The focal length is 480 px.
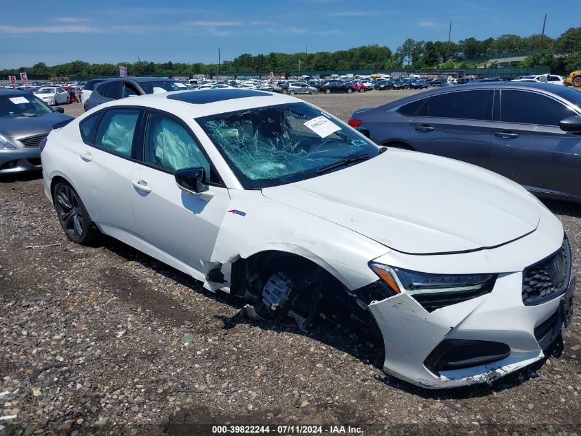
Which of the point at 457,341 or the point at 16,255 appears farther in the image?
the point at 16,255

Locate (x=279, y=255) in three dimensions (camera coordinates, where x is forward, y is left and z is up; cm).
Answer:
(302, 7, -24)

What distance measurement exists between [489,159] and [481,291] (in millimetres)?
3787

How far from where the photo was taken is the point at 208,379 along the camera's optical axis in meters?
2.92

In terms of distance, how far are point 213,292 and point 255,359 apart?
2.38 ft

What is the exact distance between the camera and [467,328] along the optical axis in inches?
94.4

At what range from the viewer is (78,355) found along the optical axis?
10.5ft

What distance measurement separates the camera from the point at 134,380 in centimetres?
293

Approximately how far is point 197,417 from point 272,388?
46 cm

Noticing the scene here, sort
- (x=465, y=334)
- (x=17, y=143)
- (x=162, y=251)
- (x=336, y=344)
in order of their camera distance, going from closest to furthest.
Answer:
1. (x=465, y=334)
2. (x=336, y=344)
3. (x=162, y=251)
4. (x=17, y=143)

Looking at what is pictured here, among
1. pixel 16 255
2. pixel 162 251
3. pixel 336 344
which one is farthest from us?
pixel 16 255

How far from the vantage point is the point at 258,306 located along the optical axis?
325 centimetres

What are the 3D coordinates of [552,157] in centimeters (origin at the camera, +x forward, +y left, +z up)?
(534, -294, 68)

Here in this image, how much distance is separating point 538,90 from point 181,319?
4.80 m

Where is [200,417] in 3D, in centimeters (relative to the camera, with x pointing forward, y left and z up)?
(262, 49, -109)

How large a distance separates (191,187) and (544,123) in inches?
170

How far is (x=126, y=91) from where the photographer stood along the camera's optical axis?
479 inches

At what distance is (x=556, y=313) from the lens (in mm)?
2686

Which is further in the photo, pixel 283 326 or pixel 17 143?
pixel 17 143

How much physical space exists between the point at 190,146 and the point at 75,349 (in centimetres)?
164

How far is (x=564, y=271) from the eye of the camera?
279cm

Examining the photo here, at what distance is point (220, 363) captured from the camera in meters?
3.06

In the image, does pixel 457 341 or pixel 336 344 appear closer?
pixel 457 341
